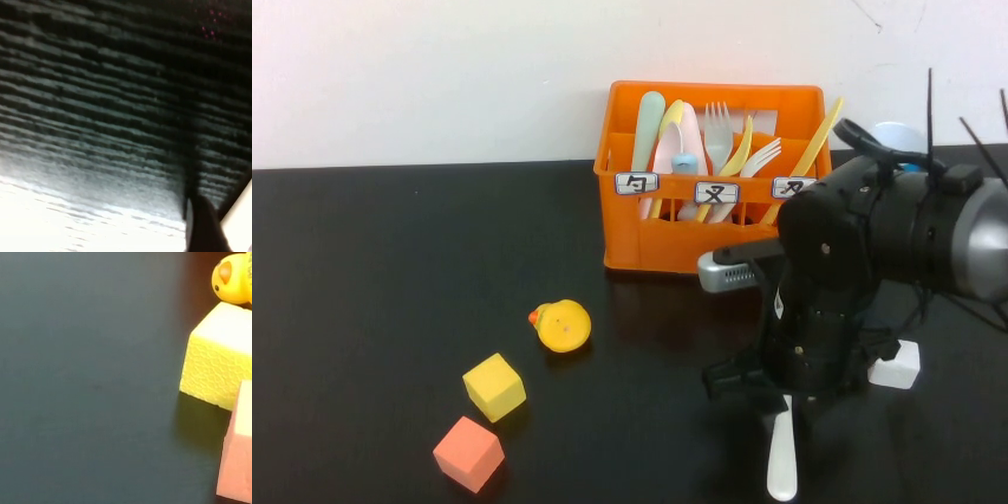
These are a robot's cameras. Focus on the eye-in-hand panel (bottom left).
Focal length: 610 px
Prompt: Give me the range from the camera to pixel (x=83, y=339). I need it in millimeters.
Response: Roughly 330 mm from the viewpoint.

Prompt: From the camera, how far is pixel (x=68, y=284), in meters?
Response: Roughly 0.374 m from the viewpoint.

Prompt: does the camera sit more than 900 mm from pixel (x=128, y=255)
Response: no

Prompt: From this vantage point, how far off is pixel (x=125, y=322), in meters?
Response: The camera is 0.345 m from pixel (x=125, y=322).

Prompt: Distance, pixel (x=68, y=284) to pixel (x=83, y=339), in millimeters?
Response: I'd say 59 mm.

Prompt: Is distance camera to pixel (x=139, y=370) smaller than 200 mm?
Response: no

